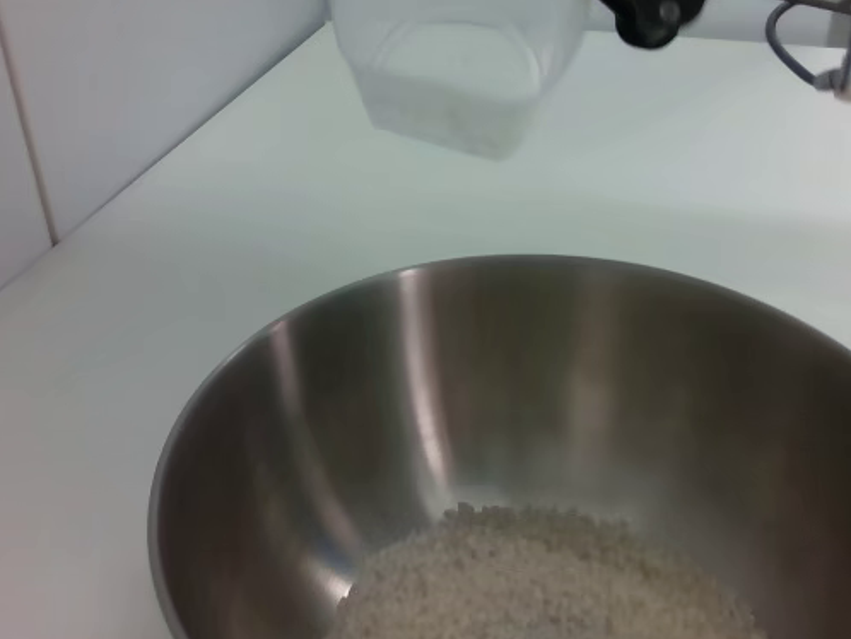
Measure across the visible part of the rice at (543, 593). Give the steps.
Actual span ≈ 12.9 cm
Endpoints: (352, 593), (728, 593)
Apparent span = 728 - 352 = 376 px
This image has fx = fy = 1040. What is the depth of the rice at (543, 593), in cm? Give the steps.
Depth = focal length * actual span / apparent span = 1040 * 12.9 / 376 = 35.7 cm
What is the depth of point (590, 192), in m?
0.613
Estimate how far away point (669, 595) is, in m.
0.363
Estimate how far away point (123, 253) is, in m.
0.591
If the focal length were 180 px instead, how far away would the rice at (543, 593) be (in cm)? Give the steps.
Depth = focal length * actual span / apparent span = 180 * 12.9 / 376 = 6.2 cm
